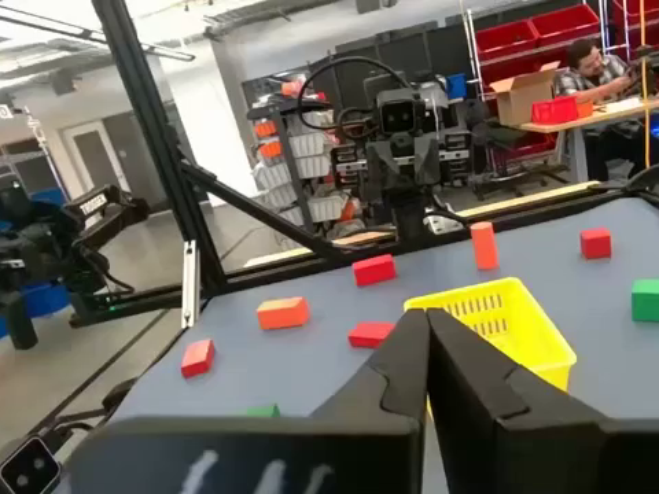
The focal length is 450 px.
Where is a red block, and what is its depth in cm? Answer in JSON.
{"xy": [374, 269], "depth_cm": 65.3}
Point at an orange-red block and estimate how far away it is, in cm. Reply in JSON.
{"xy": [283, 313], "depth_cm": 57.9}
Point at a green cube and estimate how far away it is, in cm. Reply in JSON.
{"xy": [651, 290], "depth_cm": 40.3}
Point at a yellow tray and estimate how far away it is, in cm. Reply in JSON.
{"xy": [496, 306], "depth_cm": 43.6}
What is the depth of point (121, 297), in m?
0.813
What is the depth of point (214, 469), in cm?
3.5
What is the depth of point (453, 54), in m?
4.304
